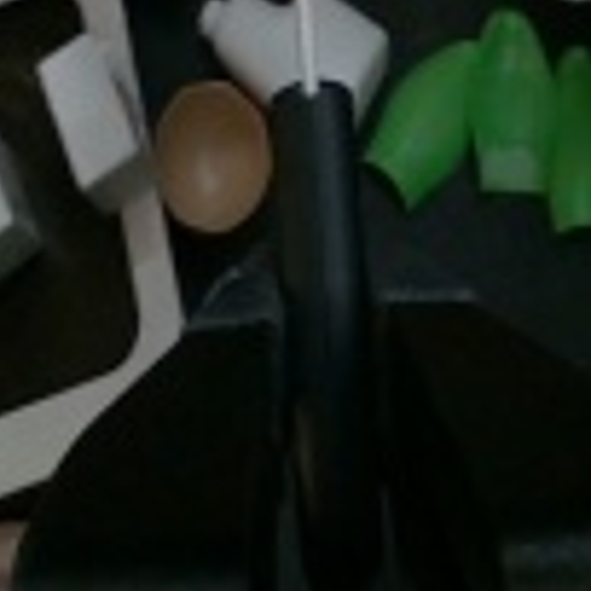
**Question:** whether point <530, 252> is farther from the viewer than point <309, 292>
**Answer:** Yep

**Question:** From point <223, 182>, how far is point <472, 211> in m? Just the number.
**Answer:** 0.096

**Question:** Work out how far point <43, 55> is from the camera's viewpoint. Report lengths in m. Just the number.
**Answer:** 0.319

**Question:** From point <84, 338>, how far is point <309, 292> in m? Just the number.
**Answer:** 0.206

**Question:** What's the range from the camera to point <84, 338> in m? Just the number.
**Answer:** 0.309

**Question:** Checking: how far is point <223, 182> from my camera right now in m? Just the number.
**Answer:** 0.325

